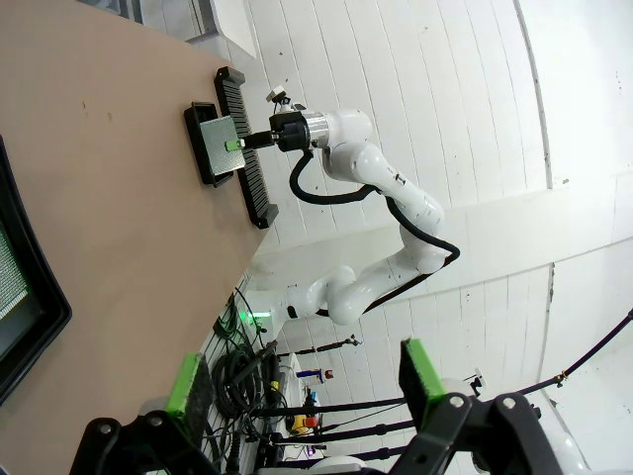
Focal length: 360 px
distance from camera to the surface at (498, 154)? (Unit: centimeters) 209.4
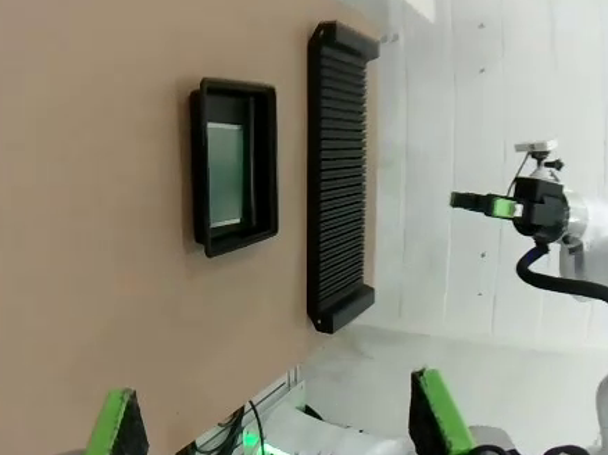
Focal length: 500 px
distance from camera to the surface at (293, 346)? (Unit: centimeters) 76.1
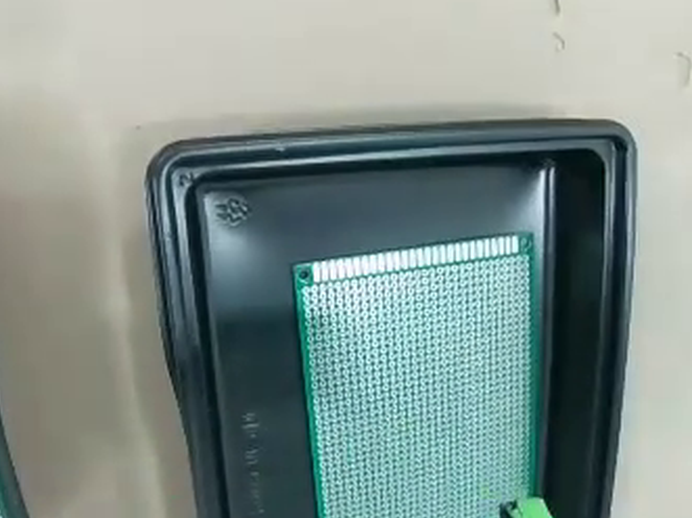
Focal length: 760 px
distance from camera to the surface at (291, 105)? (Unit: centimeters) 21.5
